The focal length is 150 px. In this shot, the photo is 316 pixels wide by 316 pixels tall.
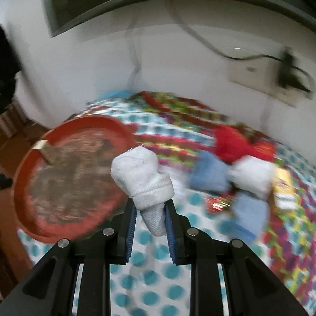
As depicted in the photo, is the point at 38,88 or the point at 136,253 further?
the point at 38,88

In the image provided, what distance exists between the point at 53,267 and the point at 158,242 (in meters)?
0.17

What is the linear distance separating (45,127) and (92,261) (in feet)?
6.39

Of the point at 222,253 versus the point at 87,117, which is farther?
the point at 87,117

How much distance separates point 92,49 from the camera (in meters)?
0.38

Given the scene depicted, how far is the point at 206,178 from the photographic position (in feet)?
0.73

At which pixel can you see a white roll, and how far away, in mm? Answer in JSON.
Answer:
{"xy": [254, 175], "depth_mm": 171}

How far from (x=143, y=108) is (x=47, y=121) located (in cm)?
136.9

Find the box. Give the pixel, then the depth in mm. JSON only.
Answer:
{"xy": [46, 151], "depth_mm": 283}

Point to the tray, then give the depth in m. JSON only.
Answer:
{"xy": [28, 170], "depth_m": 0.292}

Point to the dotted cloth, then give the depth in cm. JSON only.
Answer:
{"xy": [150, 274], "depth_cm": 16.3}

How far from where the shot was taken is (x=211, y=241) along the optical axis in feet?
0.22

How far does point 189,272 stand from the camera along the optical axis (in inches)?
6.35

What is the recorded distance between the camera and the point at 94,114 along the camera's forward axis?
0.36m

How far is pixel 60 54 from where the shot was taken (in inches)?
17.36

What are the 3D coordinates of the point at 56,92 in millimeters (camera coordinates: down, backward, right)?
(-416, -698, -616)

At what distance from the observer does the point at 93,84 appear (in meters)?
0.50

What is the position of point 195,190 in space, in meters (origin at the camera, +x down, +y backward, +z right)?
(0.054, -0.246, 0.064)

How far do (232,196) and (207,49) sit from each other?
0.979 ft

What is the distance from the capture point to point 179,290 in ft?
0.47

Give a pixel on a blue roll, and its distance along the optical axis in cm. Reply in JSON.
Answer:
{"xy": [208, 172], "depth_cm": 22.3}

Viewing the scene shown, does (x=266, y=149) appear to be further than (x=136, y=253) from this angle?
Yes

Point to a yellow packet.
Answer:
(283, 184)
